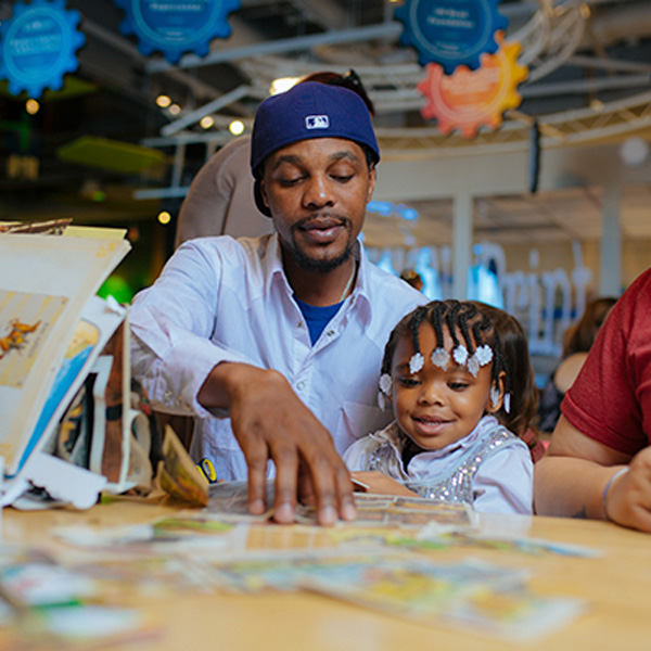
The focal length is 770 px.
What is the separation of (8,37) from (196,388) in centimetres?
454

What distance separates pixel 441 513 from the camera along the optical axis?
865 millimetres

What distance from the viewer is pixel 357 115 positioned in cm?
165

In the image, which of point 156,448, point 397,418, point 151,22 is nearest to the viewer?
point 156,448

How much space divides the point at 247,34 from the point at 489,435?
6.40m

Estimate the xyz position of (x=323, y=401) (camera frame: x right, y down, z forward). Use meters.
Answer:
(0.00, 0.17, 1.71)

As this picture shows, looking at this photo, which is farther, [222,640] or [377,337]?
[377,337]

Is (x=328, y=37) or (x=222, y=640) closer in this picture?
(x=222, y=640)

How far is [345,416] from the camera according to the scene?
172cm

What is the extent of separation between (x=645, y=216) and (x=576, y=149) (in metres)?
1.28

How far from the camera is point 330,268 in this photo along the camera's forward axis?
1.67 meters

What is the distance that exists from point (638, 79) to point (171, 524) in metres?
7.72

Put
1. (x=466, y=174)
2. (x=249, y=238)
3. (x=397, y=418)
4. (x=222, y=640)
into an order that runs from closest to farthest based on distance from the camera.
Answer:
(x=222, y=640)
(x=397, y=418)
(x=249, y=238)
(x=466, y=174)

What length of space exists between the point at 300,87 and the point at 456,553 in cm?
122

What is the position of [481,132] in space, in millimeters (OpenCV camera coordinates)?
(1769, -2188, 8742)

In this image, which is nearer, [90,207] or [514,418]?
[514,418]

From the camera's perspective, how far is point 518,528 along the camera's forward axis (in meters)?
0.82

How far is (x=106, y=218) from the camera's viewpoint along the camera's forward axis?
8883mm

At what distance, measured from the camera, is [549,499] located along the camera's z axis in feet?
3.65

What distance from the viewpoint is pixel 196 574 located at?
0.57m

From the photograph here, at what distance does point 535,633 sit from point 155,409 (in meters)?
0.74

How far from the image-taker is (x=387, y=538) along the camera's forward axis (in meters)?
0.72

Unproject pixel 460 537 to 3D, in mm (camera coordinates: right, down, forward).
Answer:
(130, 204, 740)
